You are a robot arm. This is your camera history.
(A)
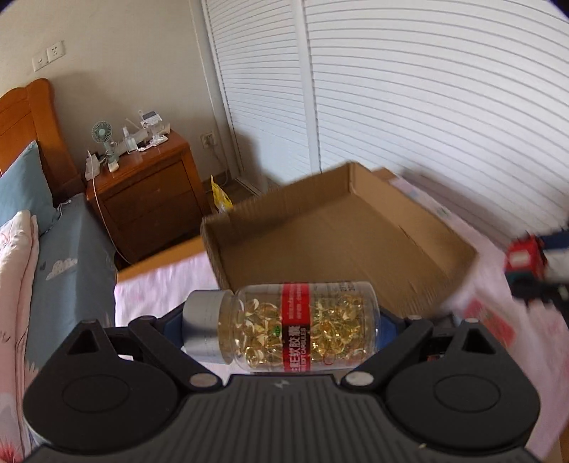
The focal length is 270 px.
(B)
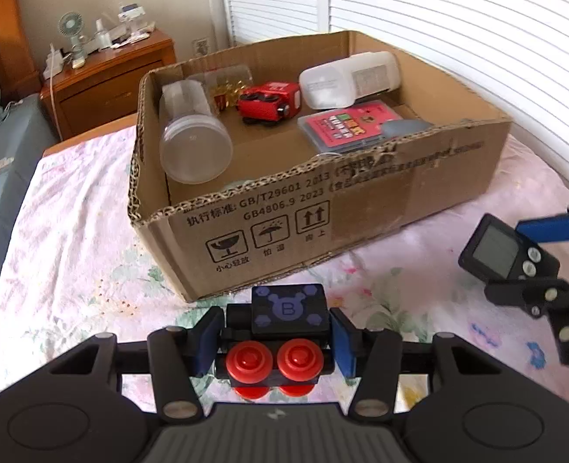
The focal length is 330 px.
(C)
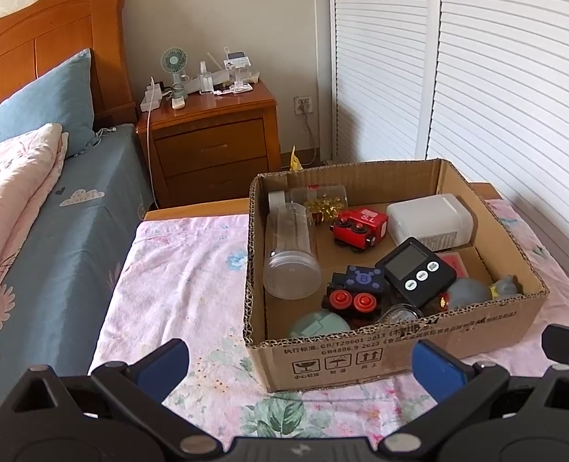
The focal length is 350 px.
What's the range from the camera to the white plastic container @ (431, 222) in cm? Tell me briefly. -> Its depth is about 33.5 cm.
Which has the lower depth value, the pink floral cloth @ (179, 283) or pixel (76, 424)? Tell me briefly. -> Pixel (76, 424) is in front.
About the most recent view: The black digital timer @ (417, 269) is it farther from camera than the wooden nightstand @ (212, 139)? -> No
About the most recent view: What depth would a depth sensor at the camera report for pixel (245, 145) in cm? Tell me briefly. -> It's 118.9 cm away.
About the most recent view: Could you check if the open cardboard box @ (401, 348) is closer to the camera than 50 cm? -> Yes
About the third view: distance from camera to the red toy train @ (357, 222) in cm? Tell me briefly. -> It's 38.1 cm away.
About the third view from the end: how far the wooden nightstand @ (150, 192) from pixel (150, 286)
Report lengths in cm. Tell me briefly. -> They're about 75.7 cm apart.
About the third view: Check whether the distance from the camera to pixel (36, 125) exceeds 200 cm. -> No
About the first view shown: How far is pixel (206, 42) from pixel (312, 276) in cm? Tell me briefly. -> About 136.8 cm apart.
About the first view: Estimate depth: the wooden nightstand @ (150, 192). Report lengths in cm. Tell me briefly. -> That's 99.0 cm.
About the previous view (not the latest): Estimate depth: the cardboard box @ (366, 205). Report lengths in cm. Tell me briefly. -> About 18.5 cm.
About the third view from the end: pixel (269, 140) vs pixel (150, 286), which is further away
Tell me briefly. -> Pixel (269, 140) is the farther one.
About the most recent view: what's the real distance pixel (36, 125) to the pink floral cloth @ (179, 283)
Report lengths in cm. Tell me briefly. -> It's about 98.1 cm.
